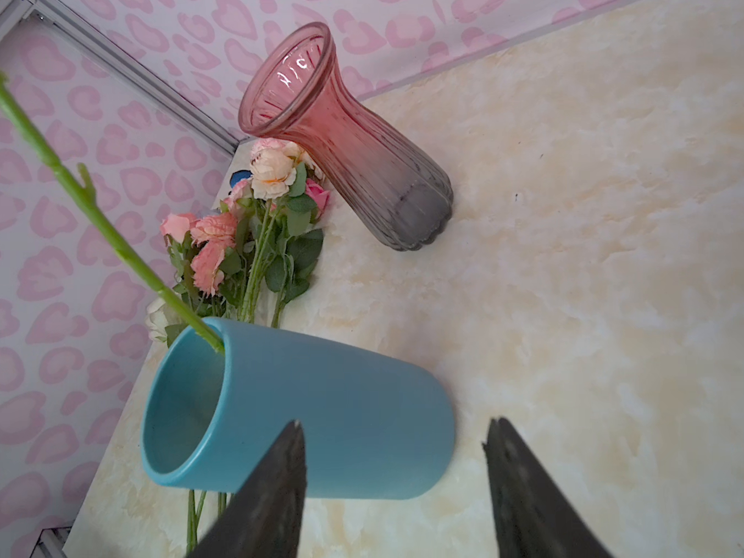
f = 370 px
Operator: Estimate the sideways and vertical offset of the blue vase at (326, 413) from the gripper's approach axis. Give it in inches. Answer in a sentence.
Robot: To center the blue vase at (326, 413) on the tool axis, the gripper moves 1.4 in to the left and 3.5 in down.
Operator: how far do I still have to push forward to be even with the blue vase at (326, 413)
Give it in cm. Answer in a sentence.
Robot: Moving straight along its axis, the tool tip reaches the level of the blue vase at (326, 413) after 7.8 cm.
